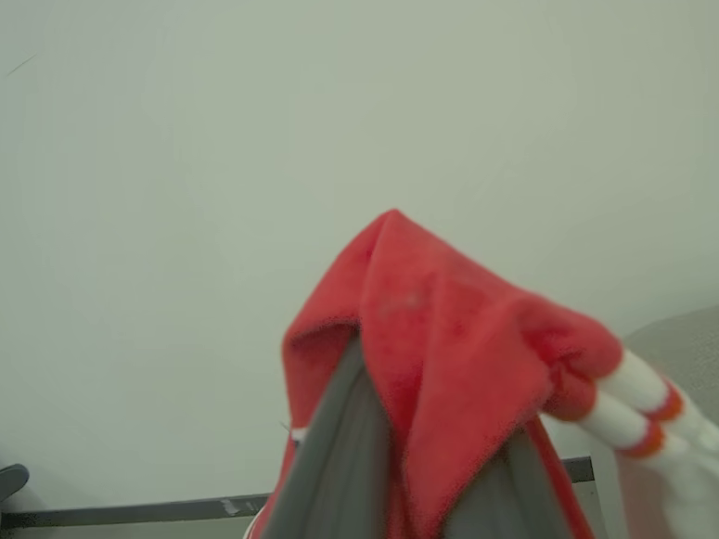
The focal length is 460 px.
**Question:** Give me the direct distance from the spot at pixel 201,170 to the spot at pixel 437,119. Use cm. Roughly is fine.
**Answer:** 31 centimeters

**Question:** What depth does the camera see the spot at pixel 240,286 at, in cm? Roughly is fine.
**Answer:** 66 centimeters

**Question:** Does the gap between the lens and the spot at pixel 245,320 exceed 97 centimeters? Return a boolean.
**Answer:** false

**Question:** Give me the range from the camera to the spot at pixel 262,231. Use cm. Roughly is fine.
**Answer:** 61 centimeters

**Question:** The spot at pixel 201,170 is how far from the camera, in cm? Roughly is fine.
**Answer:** 59 centimeters

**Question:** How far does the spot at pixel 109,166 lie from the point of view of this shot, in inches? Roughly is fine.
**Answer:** 25 inches

